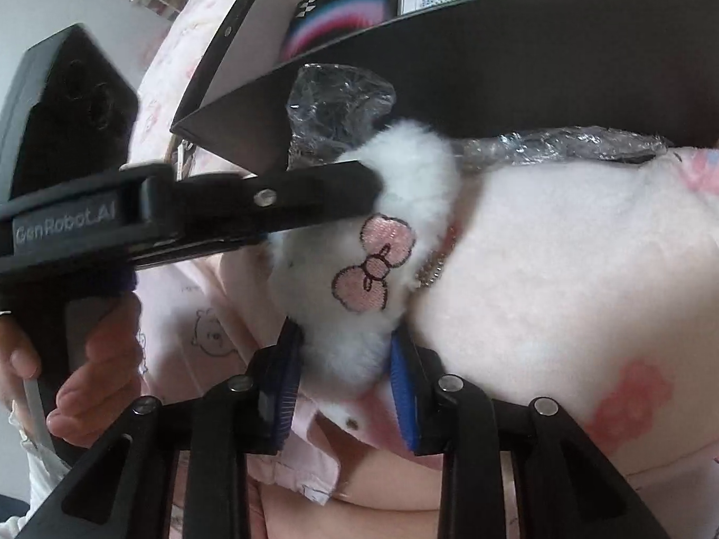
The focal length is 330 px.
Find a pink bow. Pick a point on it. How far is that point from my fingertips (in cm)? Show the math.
Where the fingertips would meet: at (347, 325), depth: about 12.9 cm
Pink bow: at (388, 239), depth: about 11.0 cm
Ahead = object depth - fingertip depth = 11.0 - 12.9 = -1.9 cm
Right of the fingertips: about 1.4 cm
Down from the fingertips: about -3.5 cm
Total distance = sqrt(ahead^2 + right^2 + down^2) = sqrt((-1.9)^2 + 1.4^2 + (-3.5)^2) = 4.2 cm
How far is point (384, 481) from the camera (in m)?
0.133
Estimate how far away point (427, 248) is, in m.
0.110
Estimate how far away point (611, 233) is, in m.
0.080
